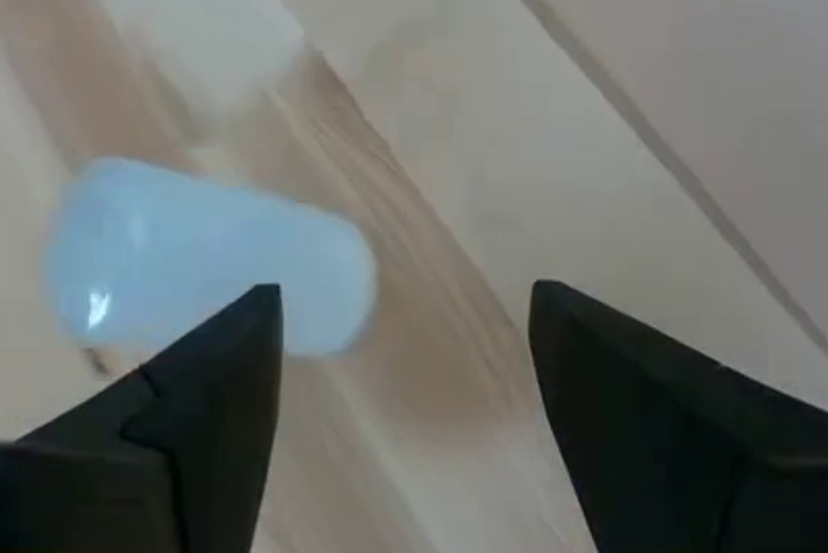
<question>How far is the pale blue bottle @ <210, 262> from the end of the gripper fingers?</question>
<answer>I'd put it at 7.7cm.</answer>
